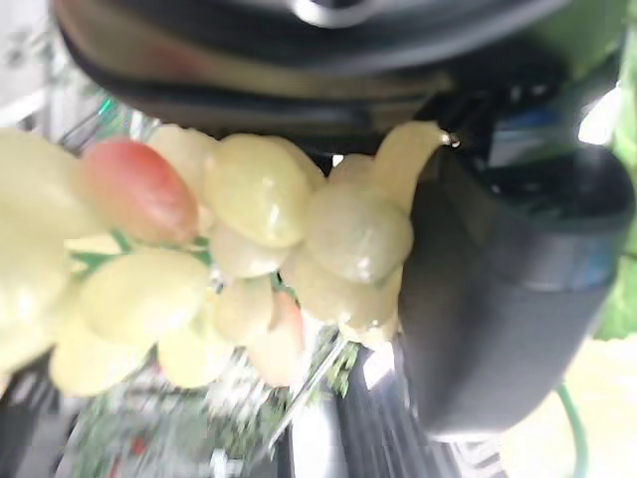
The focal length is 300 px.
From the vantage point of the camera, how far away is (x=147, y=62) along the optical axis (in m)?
0.05

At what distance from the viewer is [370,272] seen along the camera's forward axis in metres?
0.06

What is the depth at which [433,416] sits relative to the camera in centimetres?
7.6

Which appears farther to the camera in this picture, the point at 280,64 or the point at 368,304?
the point at 368,304

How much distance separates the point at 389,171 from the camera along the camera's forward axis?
6.3 centimetres

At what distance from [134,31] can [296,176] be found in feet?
0.11

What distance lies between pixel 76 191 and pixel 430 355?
8.7cm

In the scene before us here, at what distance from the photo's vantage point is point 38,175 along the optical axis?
0.212ft

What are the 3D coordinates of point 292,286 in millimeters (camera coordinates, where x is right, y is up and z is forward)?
(-11, -10, 79)

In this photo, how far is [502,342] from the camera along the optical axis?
55 millimetres

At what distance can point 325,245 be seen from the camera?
63mm

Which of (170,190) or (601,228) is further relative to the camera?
(170,190)

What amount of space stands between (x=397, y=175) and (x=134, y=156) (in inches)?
2.20

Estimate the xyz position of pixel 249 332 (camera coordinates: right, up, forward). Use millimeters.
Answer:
(-25, -24, 89)

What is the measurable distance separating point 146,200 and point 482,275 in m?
0.07

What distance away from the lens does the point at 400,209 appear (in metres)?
0.06

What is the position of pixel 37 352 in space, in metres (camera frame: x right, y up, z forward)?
(-0.073, -0.025, 0.074)

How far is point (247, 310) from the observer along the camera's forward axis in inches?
3.42

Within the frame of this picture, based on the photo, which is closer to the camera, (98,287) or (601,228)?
(601,228)

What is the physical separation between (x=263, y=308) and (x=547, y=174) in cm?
7.3
